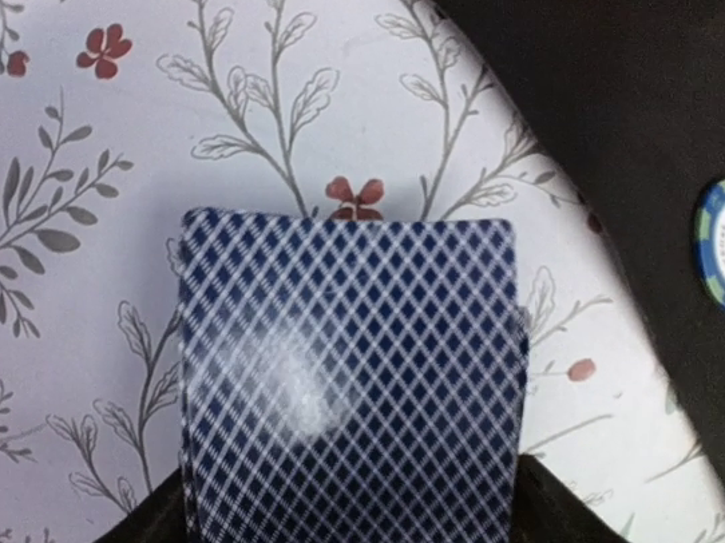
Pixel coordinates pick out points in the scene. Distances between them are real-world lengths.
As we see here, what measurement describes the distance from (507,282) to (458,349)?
14 millimetres

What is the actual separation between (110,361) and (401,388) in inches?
2.82

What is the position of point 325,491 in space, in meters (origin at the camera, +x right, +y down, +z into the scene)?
(-0.006, 0.036, 0.068)

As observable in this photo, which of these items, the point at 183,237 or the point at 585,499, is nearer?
the point at 183,237

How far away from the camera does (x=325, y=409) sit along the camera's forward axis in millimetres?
69

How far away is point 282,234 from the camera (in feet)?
0.235

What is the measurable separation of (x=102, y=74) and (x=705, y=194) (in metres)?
0.168

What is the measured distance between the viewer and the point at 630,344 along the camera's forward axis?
0.339ft

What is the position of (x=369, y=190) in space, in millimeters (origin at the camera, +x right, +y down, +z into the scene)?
(2, -18, 100)

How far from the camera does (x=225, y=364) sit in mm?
68

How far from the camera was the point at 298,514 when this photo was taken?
0.067 m

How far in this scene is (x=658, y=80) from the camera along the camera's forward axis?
0.103 meters

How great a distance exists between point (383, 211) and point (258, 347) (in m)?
0.045

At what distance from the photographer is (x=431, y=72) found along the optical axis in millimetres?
101

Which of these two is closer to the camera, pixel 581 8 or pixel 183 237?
pixel 183 237

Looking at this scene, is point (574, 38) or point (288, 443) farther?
point (574, 38)

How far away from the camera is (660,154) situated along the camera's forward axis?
0.103 metres

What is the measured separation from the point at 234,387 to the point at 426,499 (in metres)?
0.037

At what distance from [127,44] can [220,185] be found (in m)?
0.048

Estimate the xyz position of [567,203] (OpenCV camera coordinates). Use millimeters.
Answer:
(50, -16, 103)

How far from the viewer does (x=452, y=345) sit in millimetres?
72
